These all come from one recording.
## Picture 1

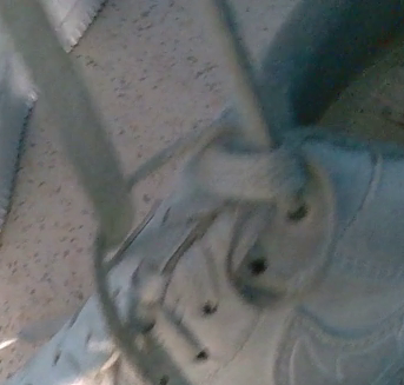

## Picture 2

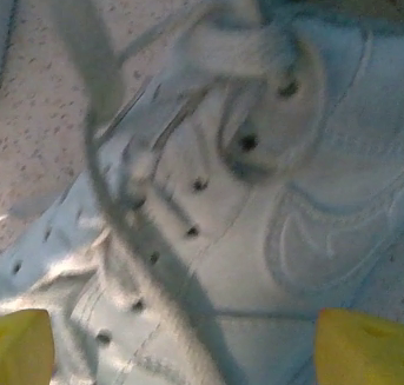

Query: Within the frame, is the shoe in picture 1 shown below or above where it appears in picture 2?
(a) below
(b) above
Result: a
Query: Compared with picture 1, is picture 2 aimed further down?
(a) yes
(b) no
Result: a
